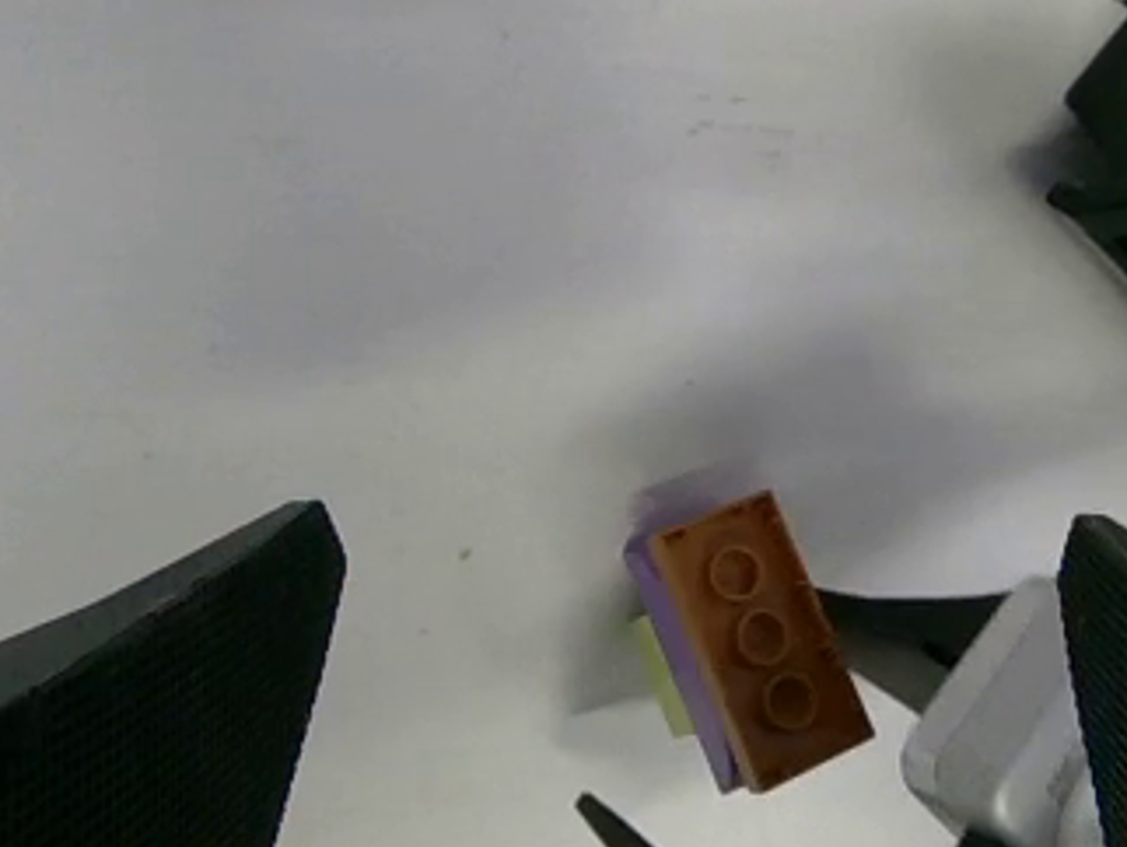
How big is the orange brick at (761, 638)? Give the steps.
Real size ≈ 6.0 cm
Edges: (710, 515), (813, 764)
Apparent size = sqrt((813 - 710)^2 + (764 - 515)^2) = 269 px
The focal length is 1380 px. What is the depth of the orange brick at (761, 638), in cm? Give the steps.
Distance = focal length * real size / apparent size = 1380 * 6.0 / 269 = 30.8 cm
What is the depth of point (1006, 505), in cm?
42.5
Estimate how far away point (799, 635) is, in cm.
31.0
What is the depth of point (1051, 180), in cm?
35.8
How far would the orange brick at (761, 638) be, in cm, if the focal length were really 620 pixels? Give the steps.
Distance = focal length * real size / apparent size = 620 * 6.0 / 269 = 13.8 cm
